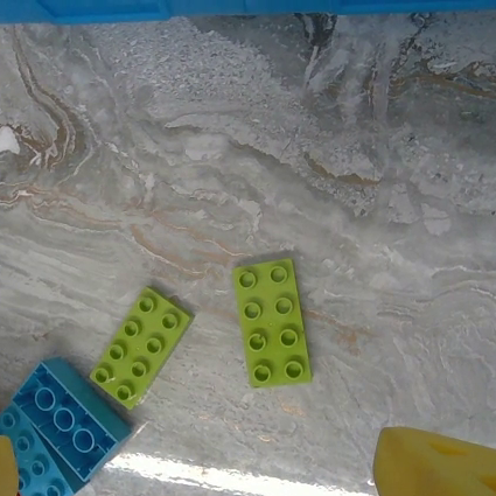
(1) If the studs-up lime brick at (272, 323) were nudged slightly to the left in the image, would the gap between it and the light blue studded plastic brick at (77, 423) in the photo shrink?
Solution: yes
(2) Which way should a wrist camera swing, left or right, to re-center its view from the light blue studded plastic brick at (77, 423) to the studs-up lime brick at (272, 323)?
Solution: right
